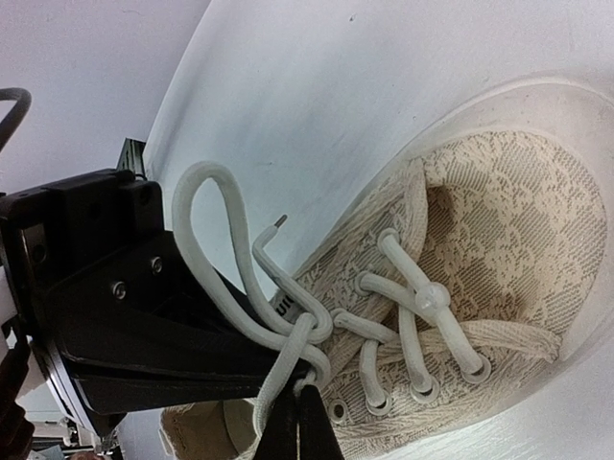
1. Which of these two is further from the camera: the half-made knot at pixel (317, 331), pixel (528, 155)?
The half-made knot at pixel (317, 331).
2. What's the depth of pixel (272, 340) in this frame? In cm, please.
Roughly 9.4 cm.
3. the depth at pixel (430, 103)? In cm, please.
Roughly 14.4 cm.
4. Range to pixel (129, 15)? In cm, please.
Roughly 37.6 cm.
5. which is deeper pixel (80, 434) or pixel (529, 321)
Pixel (80, 434).
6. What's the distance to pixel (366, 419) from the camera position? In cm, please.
Roughly 8.9 cm.
